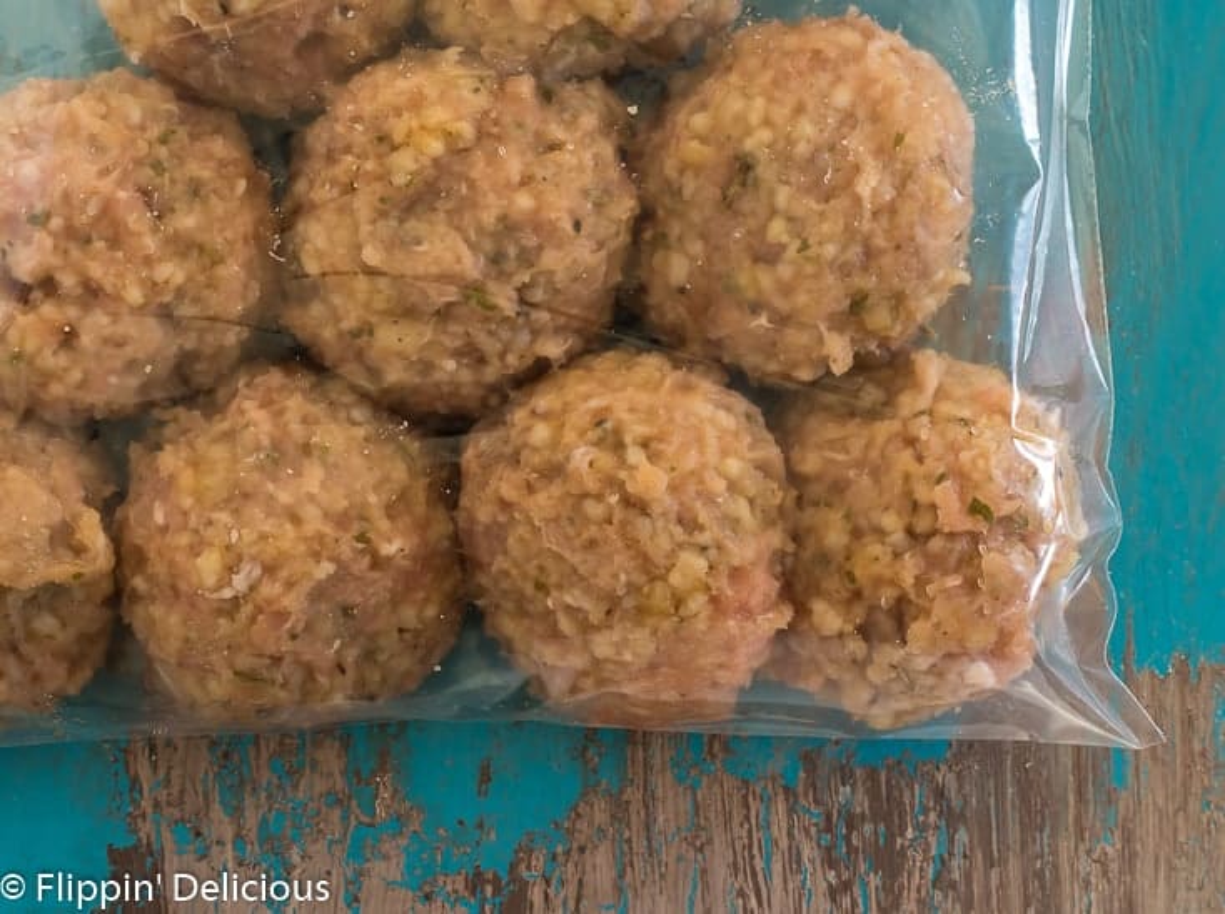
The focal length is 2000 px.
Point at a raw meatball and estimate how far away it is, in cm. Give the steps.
Position in the image: (630, 539)
Edge pixels: (586, 359), (673, 723)
Span in pixels = √((673 − 586)² + (723 − 359)²) = 374 px
Physical span ≈ 4.3 cm
Depth = focal length × physical span ÷ span in pixels = 2000 × 4.3 ÷ 374 = 23.0 cm
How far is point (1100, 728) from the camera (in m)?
0.258
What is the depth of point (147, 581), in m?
0.235
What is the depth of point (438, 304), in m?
0.230
